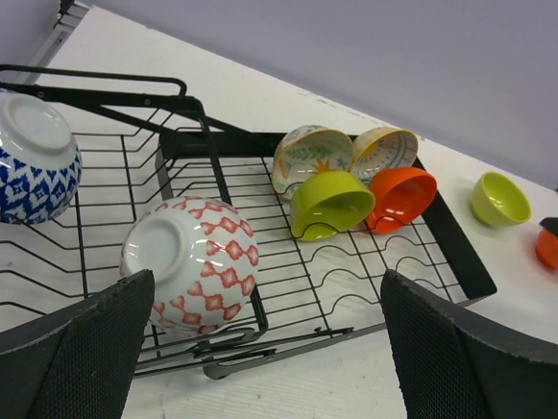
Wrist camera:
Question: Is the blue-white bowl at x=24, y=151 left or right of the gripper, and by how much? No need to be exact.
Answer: 17 centimetres left.

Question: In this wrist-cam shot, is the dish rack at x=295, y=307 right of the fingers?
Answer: Yes.

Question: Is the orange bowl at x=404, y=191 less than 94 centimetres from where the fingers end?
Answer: Yes.

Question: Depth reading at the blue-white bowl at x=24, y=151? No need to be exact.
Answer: 26 centimetres.

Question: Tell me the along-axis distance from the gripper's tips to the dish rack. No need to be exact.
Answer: 15 centimetres.

